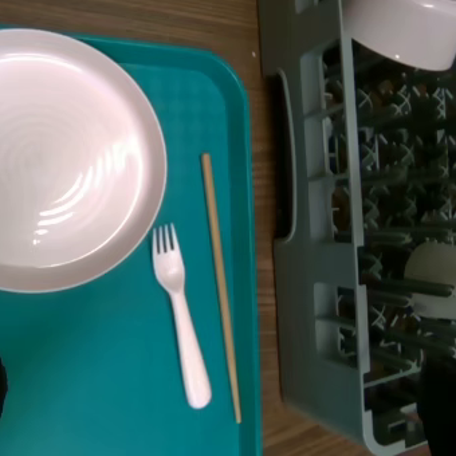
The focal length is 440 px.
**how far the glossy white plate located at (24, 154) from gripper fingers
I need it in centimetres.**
27.4

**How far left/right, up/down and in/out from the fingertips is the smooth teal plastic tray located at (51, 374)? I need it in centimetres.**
left 12.1, down 17.9, forward 17.0

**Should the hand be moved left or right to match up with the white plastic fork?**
left

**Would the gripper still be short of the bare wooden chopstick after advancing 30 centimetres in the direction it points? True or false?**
false

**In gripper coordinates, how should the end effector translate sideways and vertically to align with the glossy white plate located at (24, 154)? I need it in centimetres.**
left 13.8, down 2.8

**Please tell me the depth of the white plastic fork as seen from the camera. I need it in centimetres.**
35.9

